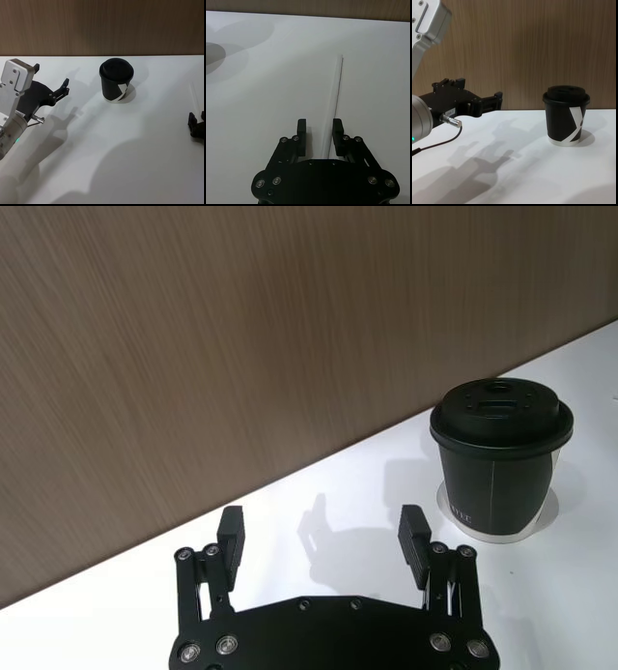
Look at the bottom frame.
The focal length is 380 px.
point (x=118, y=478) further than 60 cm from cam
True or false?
False

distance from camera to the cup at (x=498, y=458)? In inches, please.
9.1 in

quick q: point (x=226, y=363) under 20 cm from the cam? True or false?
False

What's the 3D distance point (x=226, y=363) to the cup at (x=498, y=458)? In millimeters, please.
236 mm

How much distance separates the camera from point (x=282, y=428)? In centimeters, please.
40.0 cm

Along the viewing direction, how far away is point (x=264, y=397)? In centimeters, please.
37.6 cm

